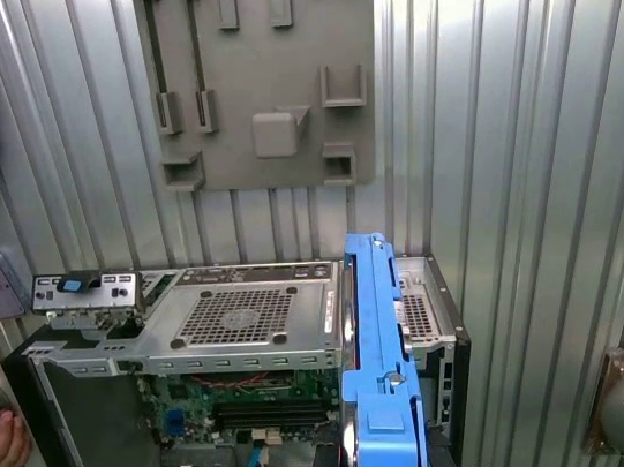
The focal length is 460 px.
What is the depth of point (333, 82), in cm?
41.5
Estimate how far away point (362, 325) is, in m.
0.18
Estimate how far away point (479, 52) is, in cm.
41.3
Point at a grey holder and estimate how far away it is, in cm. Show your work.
Pixel: (277, 130)
Endpoints: (252, 134), (303, 131)
Span in pixels = √((303 − 252)² + (134 − 131)²) = 51 px
Actual span ≈ 3.4 cm
Depth = focal length × actual span / span in pixels = 460 × 3.4 / 51 = 30.7 cm
